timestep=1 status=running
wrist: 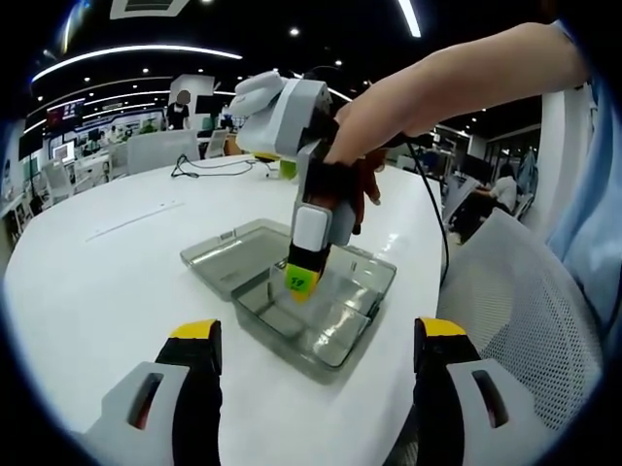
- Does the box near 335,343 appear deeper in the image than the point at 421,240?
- No
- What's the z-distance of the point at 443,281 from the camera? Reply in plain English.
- 32.4 centimeters.
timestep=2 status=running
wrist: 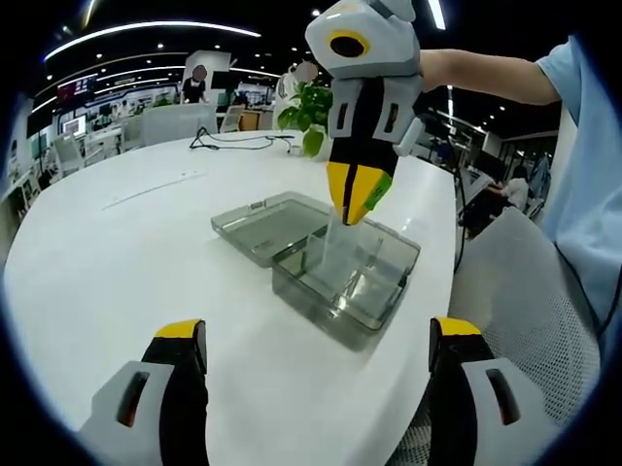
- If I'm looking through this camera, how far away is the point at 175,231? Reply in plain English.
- I'd estimate 25.8 centimeters.
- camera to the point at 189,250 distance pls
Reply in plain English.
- About 23.3 centimeters from the camera.
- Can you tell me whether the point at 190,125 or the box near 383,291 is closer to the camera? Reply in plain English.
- Closer: the box near 383,291
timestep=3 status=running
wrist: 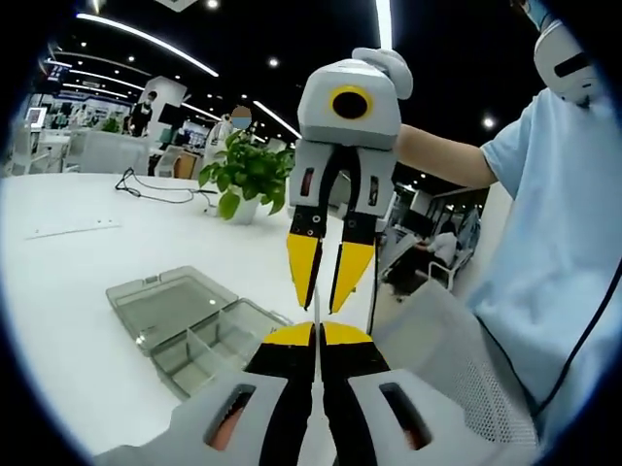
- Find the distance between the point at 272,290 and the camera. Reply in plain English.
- It's about 39.0 centimeters away.
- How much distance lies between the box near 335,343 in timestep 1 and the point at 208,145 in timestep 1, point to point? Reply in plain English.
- Close to 302.5 centimeters.
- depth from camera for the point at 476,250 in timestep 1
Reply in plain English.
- The point at 476,250 in timestep 1 sits about 27.5 centimeters away.
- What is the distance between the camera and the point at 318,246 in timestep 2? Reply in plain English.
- Somewhere near 22.8 centimeters.
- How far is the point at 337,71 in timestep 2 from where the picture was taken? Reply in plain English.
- Roughly 13.2 centimeters from the viewpoint.
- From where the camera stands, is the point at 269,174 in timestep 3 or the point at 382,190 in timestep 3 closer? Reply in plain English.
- The nearer one is the point at 382,190 in timestep 3.
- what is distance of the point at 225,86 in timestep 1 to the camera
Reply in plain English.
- 412.4 centimeters, roughly.
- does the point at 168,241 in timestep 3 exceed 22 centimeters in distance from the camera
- Yes
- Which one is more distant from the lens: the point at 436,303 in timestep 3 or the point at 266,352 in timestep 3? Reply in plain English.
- It's the point at 436,303 in timestep 3.
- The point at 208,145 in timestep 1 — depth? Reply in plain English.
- It's about 242.2 centimeters away.
